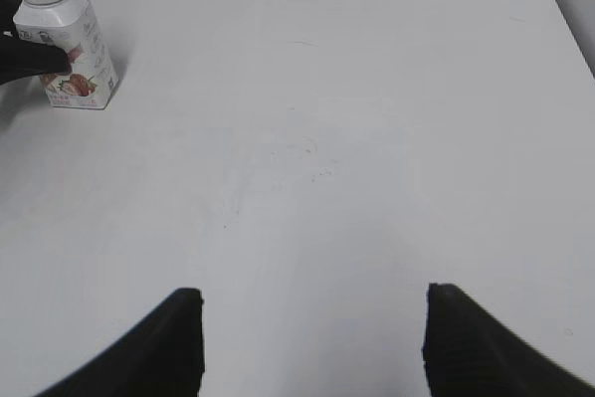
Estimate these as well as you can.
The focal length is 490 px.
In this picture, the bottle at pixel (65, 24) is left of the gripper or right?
left

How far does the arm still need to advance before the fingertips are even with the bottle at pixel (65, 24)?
approx. 35.4 cm

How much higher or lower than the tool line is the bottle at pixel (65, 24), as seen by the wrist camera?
up: 5.2 cm

